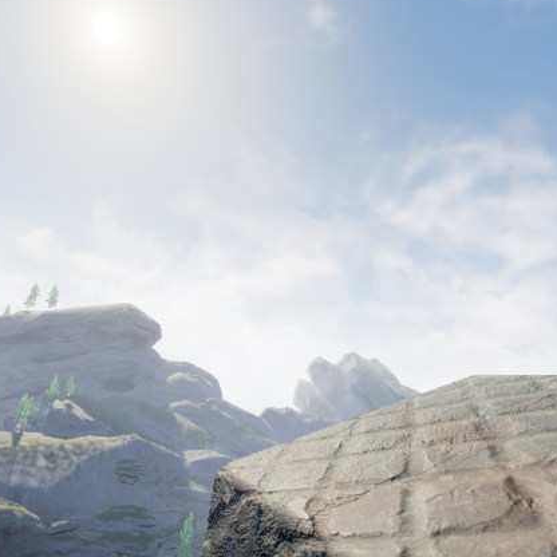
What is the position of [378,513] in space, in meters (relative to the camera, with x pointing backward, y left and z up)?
(-0.85, -0.21, -0.50)

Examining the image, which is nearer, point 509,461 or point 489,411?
point 509,461

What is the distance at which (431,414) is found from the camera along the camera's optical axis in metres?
1.50

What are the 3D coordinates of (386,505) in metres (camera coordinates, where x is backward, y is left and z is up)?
(-0.87, -0.23, -0.50)

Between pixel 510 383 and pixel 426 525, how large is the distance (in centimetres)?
115

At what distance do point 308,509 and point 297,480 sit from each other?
0.21 meters

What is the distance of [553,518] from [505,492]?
13 cm

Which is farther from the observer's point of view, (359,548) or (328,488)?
(328,488)

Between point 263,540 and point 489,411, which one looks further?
point 489,411

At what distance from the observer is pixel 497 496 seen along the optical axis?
80 centimetres

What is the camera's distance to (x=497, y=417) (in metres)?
1.30

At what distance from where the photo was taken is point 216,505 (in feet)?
4.51

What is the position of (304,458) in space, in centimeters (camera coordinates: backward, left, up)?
(-133, -9, -60)

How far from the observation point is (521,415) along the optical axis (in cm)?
126

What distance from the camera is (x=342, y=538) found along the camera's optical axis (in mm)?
781

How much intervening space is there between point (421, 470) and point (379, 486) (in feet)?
0.40

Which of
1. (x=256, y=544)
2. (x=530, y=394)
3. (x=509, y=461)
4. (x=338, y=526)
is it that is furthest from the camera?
(x=530, y=394)

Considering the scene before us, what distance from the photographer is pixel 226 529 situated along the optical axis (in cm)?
123

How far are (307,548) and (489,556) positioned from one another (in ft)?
1.16

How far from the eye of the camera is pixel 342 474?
1.11 m

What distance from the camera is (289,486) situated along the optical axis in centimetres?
111

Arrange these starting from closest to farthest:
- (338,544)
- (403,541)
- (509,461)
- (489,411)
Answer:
(403,541), (338,544), (509,461), (489,411)

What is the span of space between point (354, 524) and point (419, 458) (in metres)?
0.36
